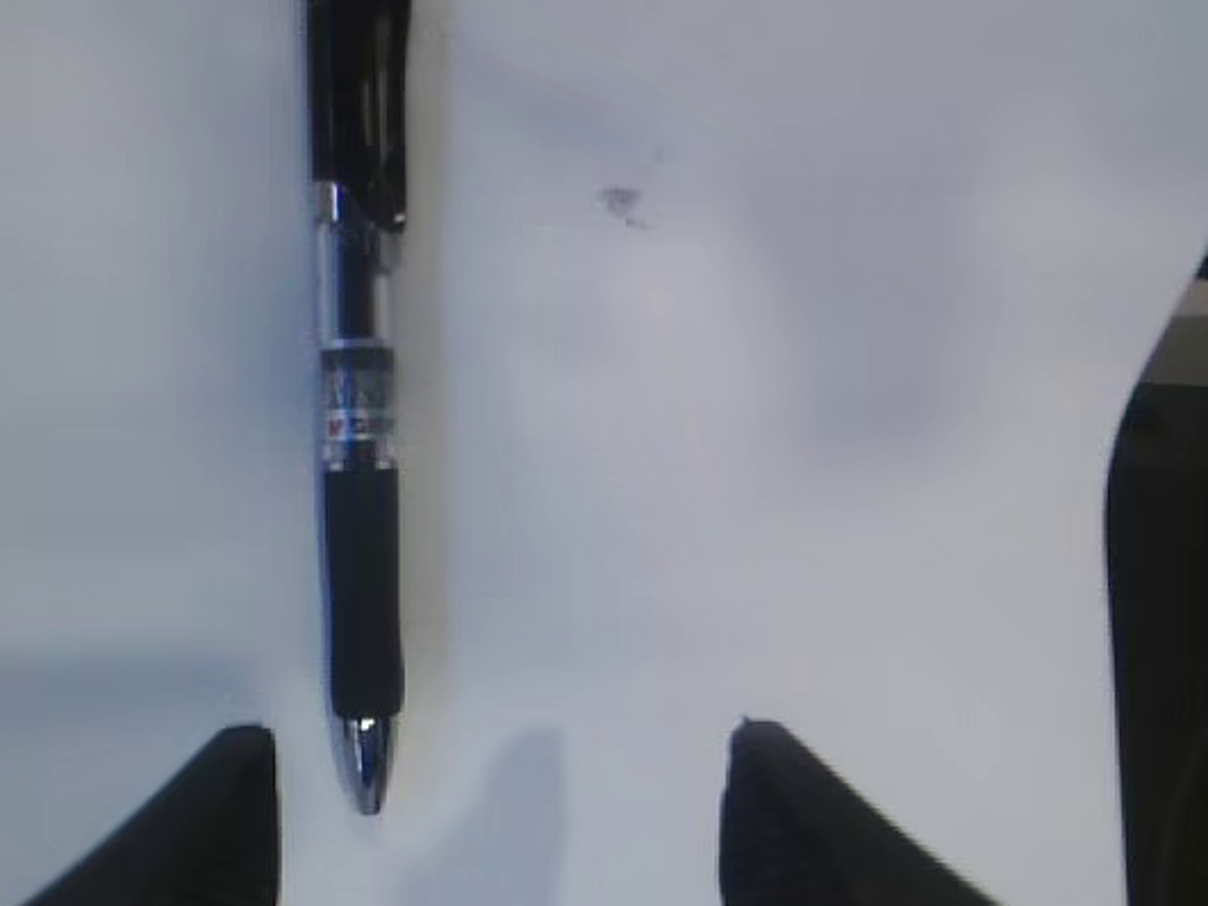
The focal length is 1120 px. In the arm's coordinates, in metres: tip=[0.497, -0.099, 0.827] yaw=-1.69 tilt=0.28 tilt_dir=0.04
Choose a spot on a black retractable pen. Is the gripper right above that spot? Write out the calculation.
Black retractable pen: pixel (360, 456)
Where the gripper would land: (512, 683)
Error right in the picture ≈ -0.022 m
Error up in the picture ≈ 0.036 m
Picture right, in the arm's axes = (cos(yaw), sin(yaw)) = (cos(-1.69), sin(-1.69)) = (-0.119, -0.993)
Picture up, in the arm's axes = (-sin(yaw), cos(yaw)) = (0.993, -0.119)
Move = error right · picture right + error up · picture up = -0.022 · (-0.119, -0.993) + 0.036 · (0.993, -0.119) = (0.038, 0.018) m
New position = tip + move = (0.497, -0.099) + (0.038, 0.018) = (0.535, -0.081) m
Length of the move = √(0.038² + 0.018²) = 0.042 m
Lined up (within 0.02 m)? 0.042 ≥ 0.02, so no
